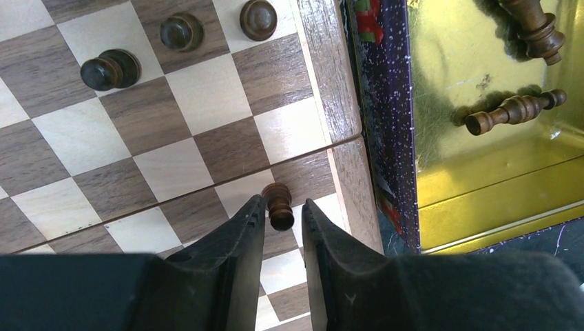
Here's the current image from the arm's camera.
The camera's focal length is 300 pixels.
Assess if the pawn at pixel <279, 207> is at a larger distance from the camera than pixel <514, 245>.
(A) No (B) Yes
(A)
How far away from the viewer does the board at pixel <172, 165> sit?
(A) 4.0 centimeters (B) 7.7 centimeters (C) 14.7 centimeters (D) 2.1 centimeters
(C)
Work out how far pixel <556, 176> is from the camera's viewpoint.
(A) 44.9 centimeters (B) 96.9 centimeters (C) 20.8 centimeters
(C)
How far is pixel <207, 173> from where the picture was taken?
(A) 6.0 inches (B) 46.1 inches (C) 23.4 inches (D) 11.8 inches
(A)
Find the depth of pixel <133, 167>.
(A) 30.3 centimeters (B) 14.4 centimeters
(B)
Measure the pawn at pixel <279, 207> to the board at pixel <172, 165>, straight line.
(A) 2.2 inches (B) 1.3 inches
(A)
